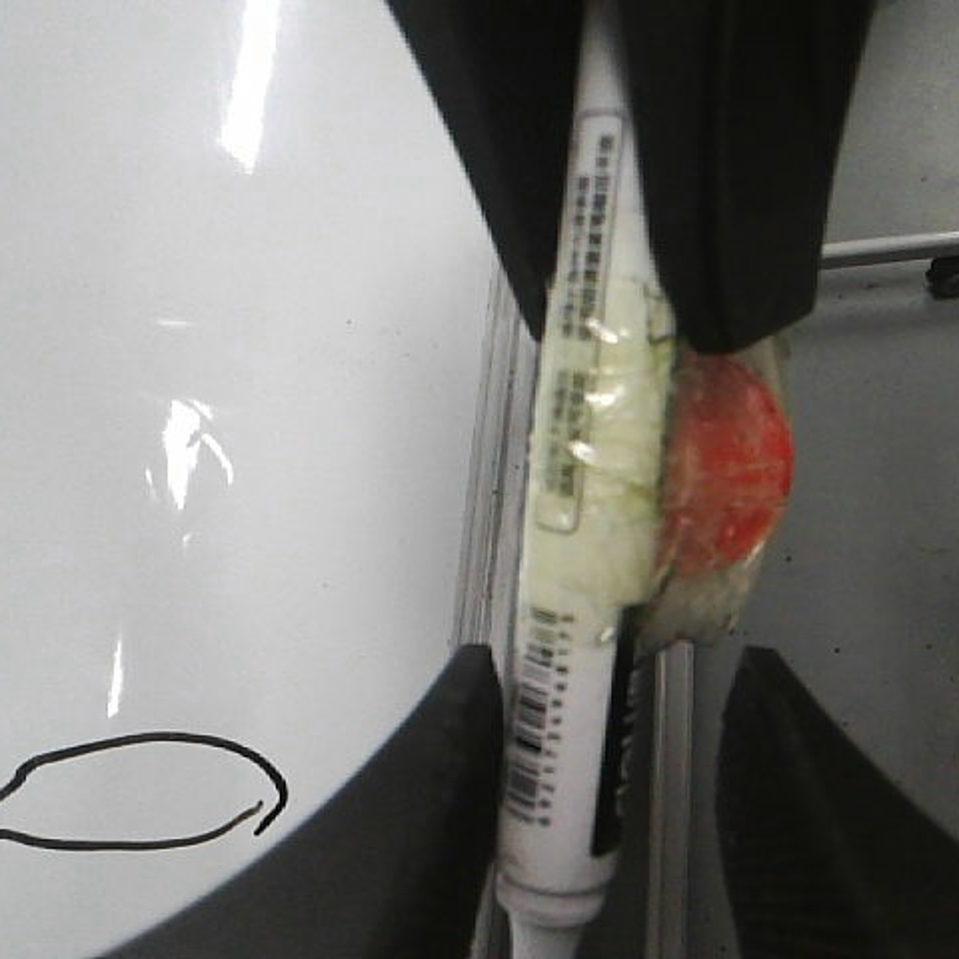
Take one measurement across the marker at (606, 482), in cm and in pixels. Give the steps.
Physical size ≈ 1.4 cm
Endpoints: (529, 476), (658, 487)
Size in the image = sqrt((658 - 529)^2 + (487 - 476)^2) = 129 px
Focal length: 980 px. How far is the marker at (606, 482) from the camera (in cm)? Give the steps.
Distance from the camera = focal length * physical size / size in the image = 980 * 1.4 / 129 = 10.6 cm
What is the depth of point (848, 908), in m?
0.07
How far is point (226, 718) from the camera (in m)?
0.26
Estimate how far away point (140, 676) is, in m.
0.25
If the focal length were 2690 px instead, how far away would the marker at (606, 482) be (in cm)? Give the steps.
Distance from the camera = focal length * physical size / size in the image = 2690 * 1.4 / 129 = 29.2 cm
